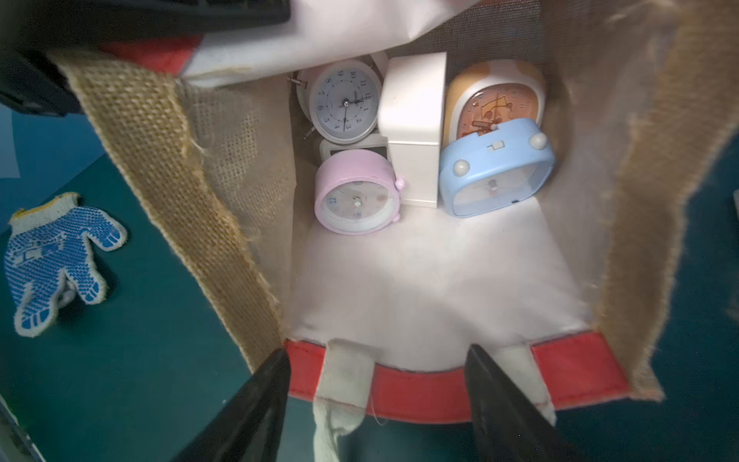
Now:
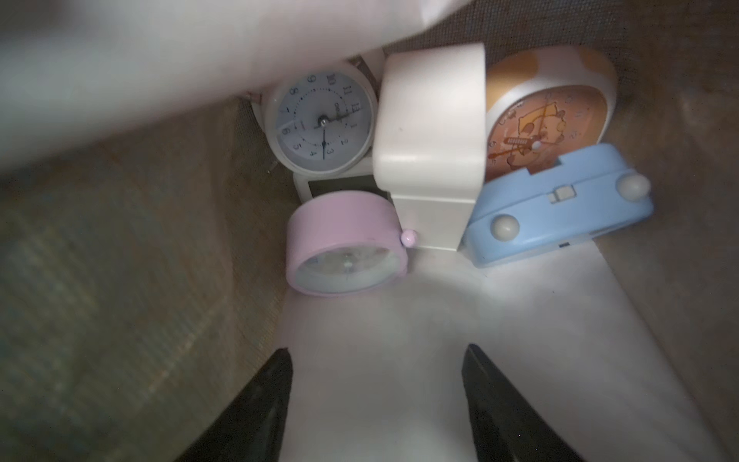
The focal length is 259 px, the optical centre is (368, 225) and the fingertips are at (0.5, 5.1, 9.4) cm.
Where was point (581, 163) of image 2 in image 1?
[509, 128]
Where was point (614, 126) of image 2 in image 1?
[548, 117]
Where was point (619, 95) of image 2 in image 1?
[548, 94]
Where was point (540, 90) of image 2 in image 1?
[491, 86]
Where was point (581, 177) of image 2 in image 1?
[508, 136]
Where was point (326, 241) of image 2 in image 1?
[344, 175]
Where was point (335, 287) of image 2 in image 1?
[348, 227]
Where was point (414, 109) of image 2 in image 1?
[403, 87]
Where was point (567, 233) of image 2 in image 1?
[498, 170]
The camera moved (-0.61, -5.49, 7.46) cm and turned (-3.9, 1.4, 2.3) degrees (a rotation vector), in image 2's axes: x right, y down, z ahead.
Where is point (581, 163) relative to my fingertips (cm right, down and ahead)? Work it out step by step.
Same point in image 1: (509, 128)
Lens distortion: small
With the camera's turn undone = (509, 128) rotated by (3.9, -1.4, -2.3) degrees = (500, 103)
Parallax in x = 500 - 581 = -81 px
Pixels from centre = 500 - 368 = 132 px
Depth = (focal length * move right - pixels from centre * move ahead) / parallax = (259 * (-0.61) - 132 * 7.46) / (-81) = (-157.99 - 984.72) / (-81) = -1142.71 / (-81) = 14.1 cm
Right of the camera ~ 11.6 cm
Down from the camera ~ -3.2 cm
From the fingertips = (right, down, depth) - fingertips = (11.6, -3.2, 14.1) - (0.5, 5.1, 9.4) = (11.1, -8.3, 4.7) cm
Would closing now pinch that exact spot? no
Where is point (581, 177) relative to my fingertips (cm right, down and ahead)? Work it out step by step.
Same point in image 1: (508, 136)
Lens distortion: small
With the camera's turn undone = (508, 136) rotated by (3.9, -1.4, -2.3) degrees = (499, 112)
Parallax in x = 499 - 581 = -82 px
Pixels from centre = 499 - 368 = 131 px
Depth = (focal length * move right - pixels from centre * move ahead) / parallax = (259 * (-0.61) - 131 * 7.46) / (-82) = (-157.99 - 977.26) / (-82) = -1135.25 / (-82) = 13.8 cm
Right of the camera ~ 11.4 cm
Down from the camera ~ -2.4 cm
From the fingertips = (right, down, depth) - fingertips = (11.4, -2.4, 13.8) - (0.5, 5.1, 9.4) = (10.9, -7.5, 4.4) cm
Would closing now pinch that exact spot? no
